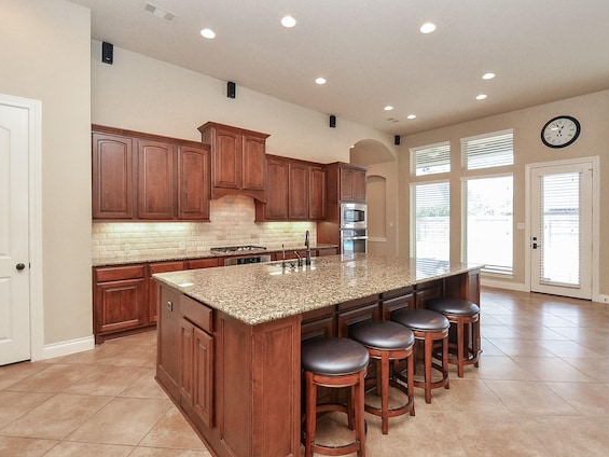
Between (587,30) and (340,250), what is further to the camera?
(340,250)

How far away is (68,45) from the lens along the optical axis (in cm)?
316

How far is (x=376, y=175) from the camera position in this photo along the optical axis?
8.31 m

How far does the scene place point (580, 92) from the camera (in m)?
4.99

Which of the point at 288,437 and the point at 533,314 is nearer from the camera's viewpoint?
the point at 288,437

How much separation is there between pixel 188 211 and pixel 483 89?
490 centimetres

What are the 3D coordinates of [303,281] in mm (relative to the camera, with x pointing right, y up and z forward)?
(-4, -378, 2218)

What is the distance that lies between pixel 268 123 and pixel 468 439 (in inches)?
194

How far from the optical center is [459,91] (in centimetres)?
499

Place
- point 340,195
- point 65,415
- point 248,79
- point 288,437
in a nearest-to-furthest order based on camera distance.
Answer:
point 288,437 → point 65,415 → point 248,79 → point 340,195

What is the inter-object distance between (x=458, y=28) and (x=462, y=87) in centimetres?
170

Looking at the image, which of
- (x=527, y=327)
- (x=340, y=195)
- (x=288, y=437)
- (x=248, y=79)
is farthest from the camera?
(x=340, y=195)

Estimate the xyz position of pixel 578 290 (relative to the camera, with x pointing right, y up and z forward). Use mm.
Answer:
(4684, -1059, 5226)

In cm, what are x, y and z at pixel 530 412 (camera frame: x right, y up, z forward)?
(158, -128, 213)

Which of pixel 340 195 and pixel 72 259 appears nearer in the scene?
pixel 72 259

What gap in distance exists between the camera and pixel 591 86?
478cm

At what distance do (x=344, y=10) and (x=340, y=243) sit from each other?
3634 mm

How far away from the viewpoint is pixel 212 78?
4715 mm

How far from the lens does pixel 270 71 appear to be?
14.7 feet

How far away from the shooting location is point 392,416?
1.99 meters

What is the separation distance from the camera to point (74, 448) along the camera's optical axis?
185 centimetres

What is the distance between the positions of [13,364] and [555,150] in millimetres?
8008

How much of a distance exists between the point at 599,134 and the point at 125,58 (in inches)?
282
